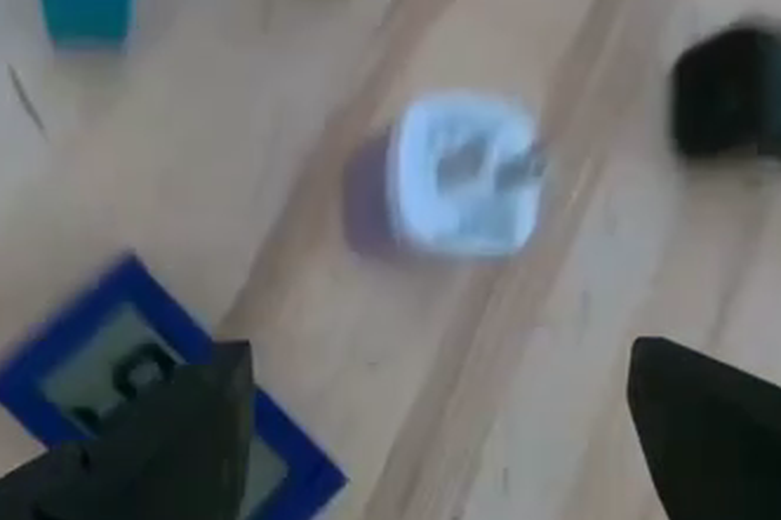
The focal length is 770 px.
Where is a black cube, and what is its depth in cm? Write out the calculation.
Location: (768, 92)
Edges: (772, 24), (772, 158)
Apparent size = 158 − 24 = 134 px
Physical size ≈ 3.2 cm
Distance from the camera = focal length × physical size / apparent size = 770 × 3.2 / 134 = 18.4 cm
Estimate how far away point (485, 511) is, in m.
0.177
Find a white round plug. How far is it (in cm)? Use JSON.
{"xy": [455, 180], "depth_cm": 14.2}
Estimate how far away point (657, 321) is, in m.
0.198
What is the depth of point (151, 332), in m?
0.141
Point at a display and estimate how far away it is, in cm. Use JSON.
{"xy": [97, 361], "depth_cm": 13.8}
